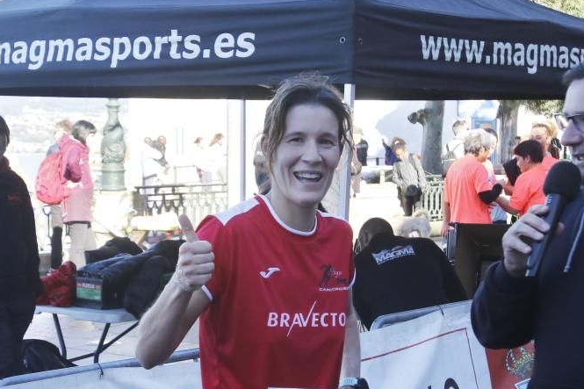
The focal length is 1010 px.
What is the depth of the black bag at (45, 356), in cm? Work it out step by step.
Edge pixels: (23, 369), (75, 365)
Actual size ≈ 30.6 cm
Size in the image = √((75 − 23)² + (369 − 365)²) = 52 px
Distance = focal length × actual size ÷ size in the image = 1010 × 30.6 ÷ 52 = 594.3 cm
